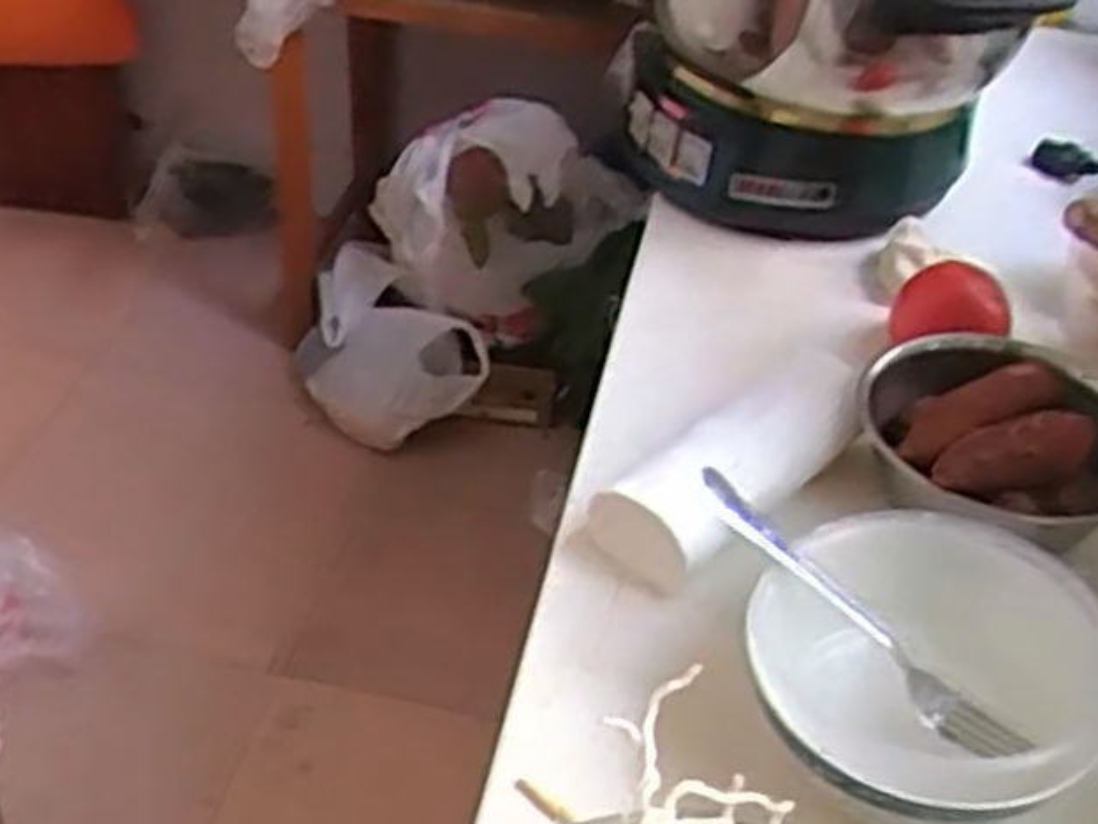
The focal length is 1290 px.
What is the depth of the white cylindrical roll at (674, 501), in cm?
68.7
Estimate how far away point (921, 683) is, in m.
0.552
